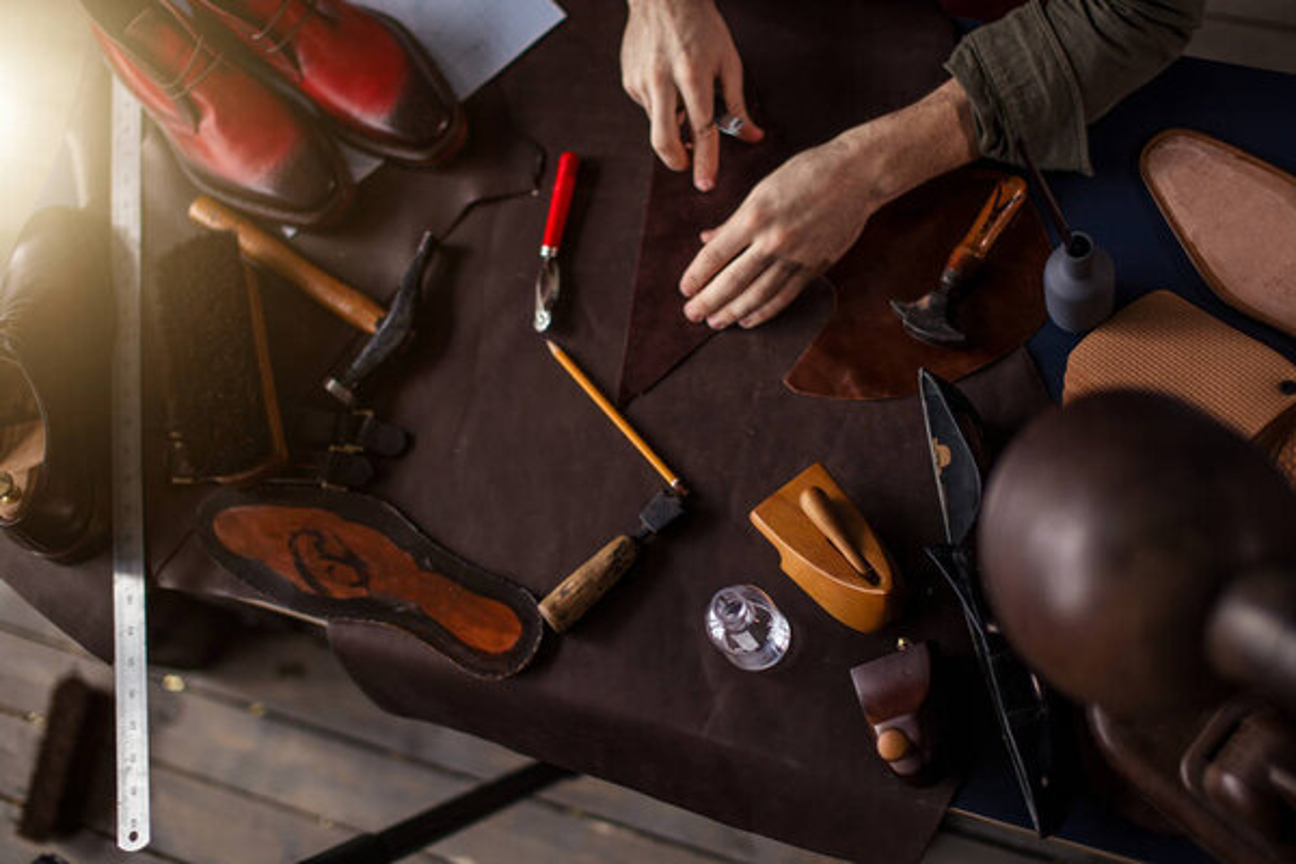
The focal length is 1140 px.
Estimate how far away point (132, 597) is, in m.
0.90
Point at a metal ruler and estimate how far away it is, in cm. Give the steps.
Location: (126, 474)
Edge pixels: (113, 78), (132, 849)
Size in pixels = √((132 − 113)² + (849 − 78)²) = 771 px
Real size ≈ 63.4 cm
Distance = focal length × real size ÷ size in pixels = 1140 × 63.4 ÷ 771 = 93.7 cm
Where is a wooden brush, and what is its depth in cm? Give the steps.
Location: (217, 366)
Edge pixels: (201, 236), (232, 482)
Size in pixels = √((232 − 201)² + (482 − 236)²) = 248 px
Real size ≈ 18.4 cm
Distance = focal length × real size ÷ size in pixels = 1140 × 18.4 ÷ 248 = 84.6 cm
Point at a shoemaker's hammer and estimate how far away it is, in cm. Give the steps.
Location: (331, 292)
Edge pixels: (195, 201), (405, 342)
Size in pixels = √((405 − 195)² + (342 − 201)²) = 253 px
Real size ≈ 19.2 cm
Distance = focal length × real size ÷ size in pixels = 1140 × 19.2 ÷ 253 = 86.5 cm
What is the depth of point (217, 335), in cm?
85.3
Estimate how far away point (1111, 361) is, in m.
0.74
